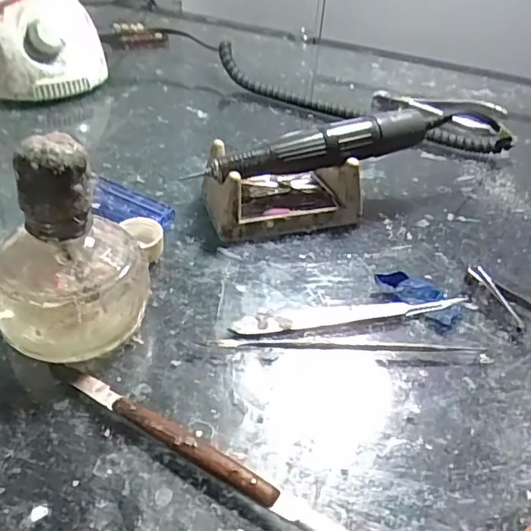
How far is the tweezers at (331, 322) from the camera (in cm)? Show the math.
Edges: (216, 345), (476, 347)
True size across the view ≈ 14.3 cm
Apparent size = √((476 - 216)² + (347 - 345)²) = 260 px
Focal length ≈ 550 px
Distance = focal length × true size / apparent size = 550 × 14.3 / 260 = 30.2 cm
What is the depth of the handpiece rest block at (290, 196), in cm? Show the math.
Edges: (206, 211), (360, 194)
True size across the view ≈ 10.4 cm
Apparent size = √((360 - 206)² + (211 - 194)²) = 155 px
Distance = focal length × true size / apparent size = 550 × 10.4 / 155 = 36.9 cm
